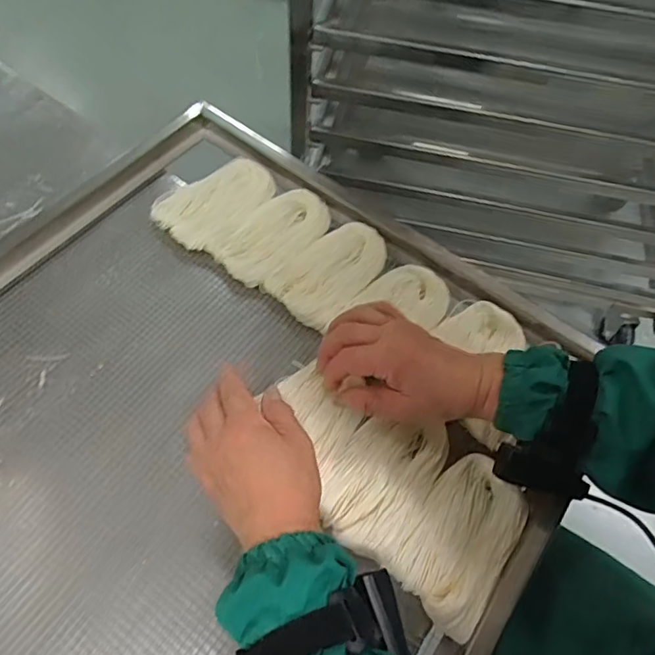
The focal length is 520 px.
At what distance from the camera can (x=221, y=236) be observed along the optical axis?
573 mm

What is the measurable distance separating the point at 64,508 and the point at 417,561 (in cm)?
29.9

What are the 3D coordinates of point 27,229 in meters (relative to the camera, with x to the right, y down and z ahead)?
(-0.338, -0.111, 0.589)

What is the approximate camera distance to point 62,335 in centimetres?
52.2

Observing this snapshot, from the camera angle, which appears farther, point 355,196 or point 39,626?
point 355,196

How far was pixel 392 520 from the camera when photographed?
1.450 ft

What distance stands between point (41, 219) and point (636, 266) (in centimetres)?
107.5

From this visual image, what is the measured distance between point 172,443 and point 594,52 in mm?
791

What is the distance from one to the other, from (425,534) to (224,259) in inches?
13.29

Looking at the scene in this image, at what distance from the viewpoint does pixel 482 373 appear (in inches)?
16.42

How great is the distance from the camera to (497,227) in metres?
1.069

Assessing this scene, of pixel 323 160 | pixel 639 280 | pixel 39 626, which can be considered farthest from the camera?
pixel 639 280

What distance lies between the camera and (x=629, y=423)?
14.52 inches

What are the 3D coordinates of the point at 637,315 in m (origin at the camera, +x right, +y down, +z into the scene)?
(0.745, -0.029, 1.257)

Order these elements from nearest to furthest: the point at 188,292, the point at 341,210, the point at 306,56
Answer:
the point at 188,292 < the point at 341,210 < the point at 306,56

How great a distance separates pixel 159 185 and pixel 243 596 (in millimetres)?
480

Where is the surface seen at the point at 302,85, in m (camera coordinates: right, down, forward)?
(-0.041, -0.388, 0.837)

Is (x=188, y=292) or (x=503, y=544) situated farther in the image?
(x=188, y=292)

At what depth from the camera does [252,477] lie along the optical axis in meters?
0.371

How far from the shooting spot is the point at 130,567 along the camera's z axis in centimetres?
42.7

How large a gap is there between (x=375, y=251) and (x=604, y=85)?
1.830 ft

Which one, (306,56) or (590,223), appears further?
(590,223)

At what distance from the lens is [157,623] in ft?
1.350
